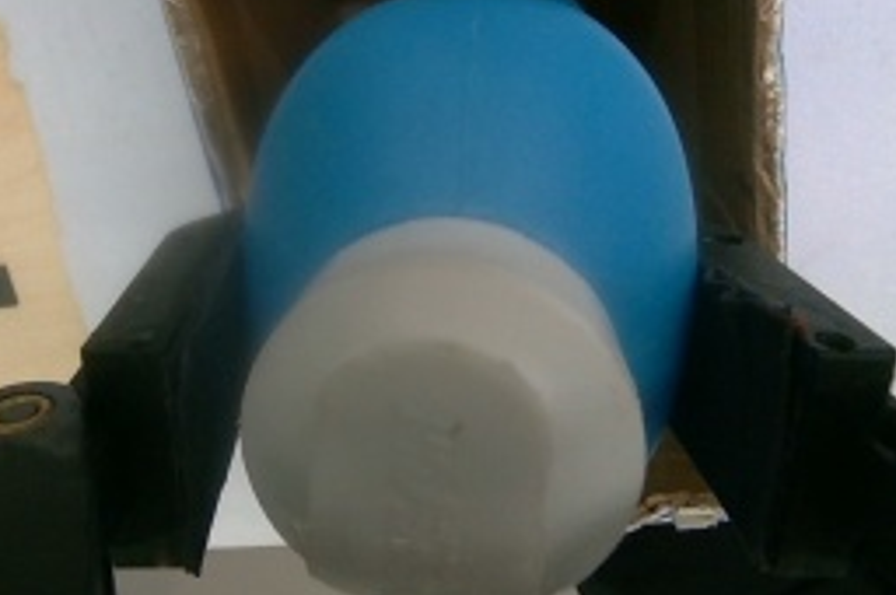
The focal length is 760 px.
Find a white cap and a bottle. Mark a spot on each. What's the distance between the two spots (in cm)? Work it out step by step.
White cap: at (442, 411), depth ≈ 6.0 cm
Bottle: at (474, 236), depth ≈ 6.8 cm
Gap across the image ≈ 1.4 cm
Depth gap = 6.8 − 6.0 = 0.8 cm
Distance = √(gap across the image² + depth gap²) = √(1.4² + 0.8²) = 1.6 cm
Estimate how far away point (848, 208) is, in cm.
29.2
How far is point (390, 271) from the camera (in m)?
0.064
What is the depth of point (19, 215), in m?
0.346
